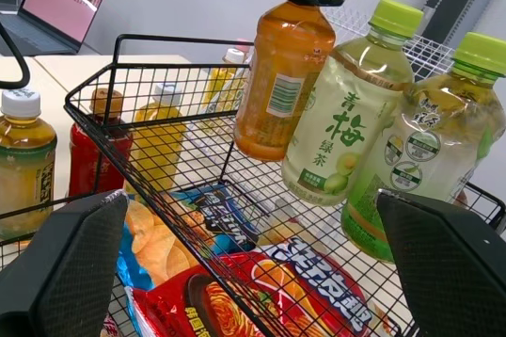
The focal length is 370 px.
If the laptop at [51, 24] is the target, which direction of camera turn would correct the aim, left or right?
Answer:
left
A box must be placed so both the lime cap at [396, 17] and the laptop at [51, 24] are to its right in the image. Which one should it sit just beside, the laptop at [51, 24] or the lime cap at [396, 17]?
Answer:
the laptop
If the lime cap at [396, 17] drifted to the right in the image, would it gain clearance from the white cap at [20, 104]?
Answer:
yes
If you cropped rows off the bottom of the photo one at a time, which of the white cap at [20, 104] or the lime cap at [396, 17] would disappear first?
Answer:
the white cap
